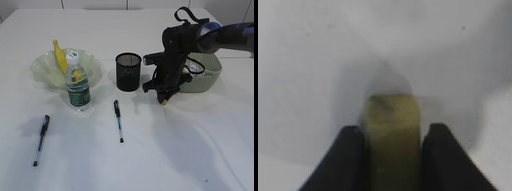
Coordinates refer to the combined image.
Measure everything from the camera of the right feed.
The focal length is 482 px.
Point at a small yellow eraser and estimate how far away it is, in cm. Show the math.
Location: (393, 165)
Opposite edges: (369, 176), (420, 176)
Apparent size = 420 - 369 = 51 px
Physical size ≈ 1.1 cm
Depth = focal length · physical size / apparent size = 482 · 1.1 / 51 = 10.4 cm
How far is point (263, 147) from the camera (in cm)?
12.8
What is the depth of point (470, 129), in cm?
12.8
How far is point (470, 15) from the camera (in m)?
0.12
